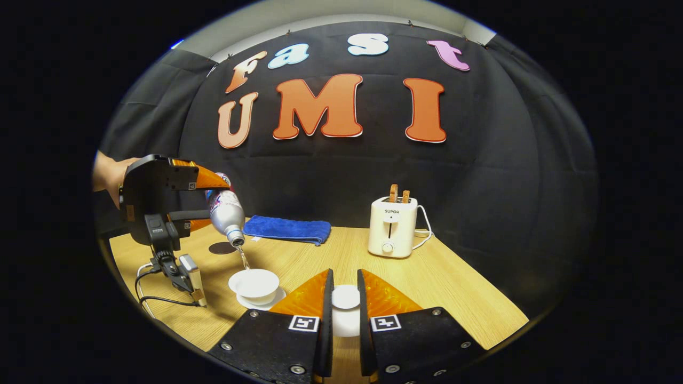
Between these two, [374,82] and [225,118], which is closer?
[374,82]

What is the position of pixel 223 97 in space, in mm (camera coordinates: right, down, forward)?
(-685, -643, 628)

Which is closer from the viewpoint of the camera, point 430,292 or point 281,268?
point 430,292

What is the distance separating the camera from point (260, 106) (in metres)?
0.60

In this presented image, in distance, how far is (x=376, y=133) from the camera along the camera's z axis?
0.56 metres

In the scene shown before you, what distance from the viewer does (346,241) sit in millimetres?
560

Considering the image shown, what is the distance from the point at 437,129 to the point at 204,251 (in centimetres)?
89.4

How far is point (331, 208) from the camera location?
26.44 inches

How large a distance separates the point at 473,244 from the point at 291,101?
103.0 centimetres

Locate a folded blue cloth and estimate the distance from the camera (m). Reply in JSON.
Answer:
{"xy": [288, 229], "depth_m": 0.609}

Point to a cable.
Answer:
[149, 297]

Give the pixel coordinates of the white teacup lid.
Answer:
(346,297)

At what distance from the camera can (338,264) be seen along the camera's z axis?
40.0 cm

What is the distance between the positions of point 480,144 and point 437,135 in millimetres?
190

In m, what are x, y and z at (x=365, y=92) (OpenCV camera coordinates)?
(0.082, -0.436, 0.516)

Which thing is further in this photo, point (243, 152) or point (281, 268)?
point (243, 152)

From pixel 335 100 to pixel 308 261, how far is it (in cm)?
62.3

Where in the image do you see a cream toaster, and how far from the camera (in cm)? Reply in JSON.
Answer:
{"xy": [393, 226], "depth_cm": 40.5}

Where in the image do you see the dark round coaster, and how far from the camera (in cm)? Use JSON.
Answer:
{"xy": [223, 247], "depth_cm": 41.0}

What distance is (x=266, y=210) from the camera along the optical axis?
28.71 inches

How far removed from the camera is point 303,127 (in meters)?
0.60

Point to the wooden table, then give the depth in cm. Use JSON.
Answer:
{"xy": [453, 288], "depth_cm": 24.6}

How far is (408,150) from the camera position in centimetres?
54.8
